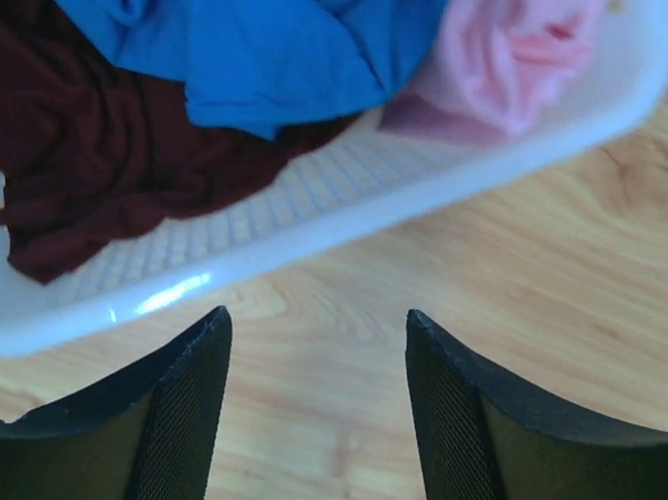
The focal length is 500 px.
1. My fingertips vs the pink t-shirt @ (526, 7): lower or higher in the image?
Lower
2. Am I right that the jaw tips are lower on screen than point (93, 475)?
No
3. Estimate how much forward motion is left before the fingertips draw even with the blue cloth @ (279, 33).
About 13.1 cm
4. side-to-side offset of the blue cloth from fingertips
Left by 1.7 cm
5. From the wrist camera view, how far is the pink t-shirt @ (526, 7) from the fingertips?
About 15.7 cm
